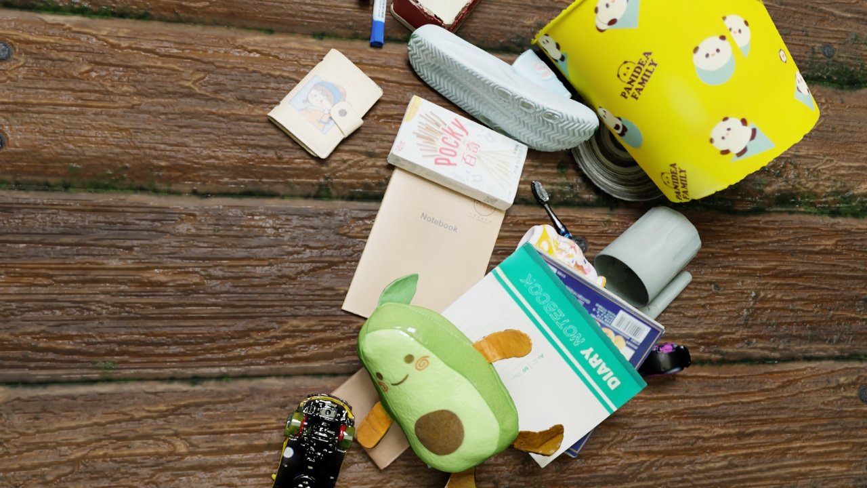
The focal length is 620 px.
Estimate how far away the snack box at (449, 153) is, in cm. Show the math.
Opposite edges: (399, 127), (520, 177)
Physical size ≈ 15.7 cm
Size in the image = √((520 - 399)² + (177 - 127)²) = 131 px
Distance from the camera = focal length × physical size / size in the image = 620 × 15.7 / 131 = 74.3 cm
